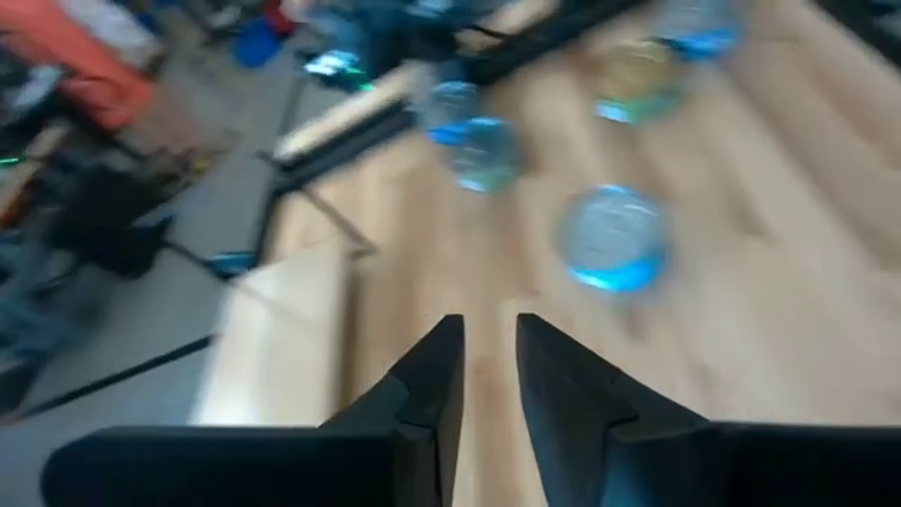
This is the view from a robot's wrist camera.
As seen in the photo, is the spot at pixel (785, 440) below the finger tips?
Yes.
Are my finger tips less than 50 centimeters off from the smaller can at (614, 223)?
Yes.
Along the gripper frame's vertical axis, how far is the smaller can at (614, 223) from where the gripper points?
4.7 centimeters down.
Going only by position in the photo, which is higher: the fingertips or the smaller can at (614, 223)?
The smaller can at (614, 223).
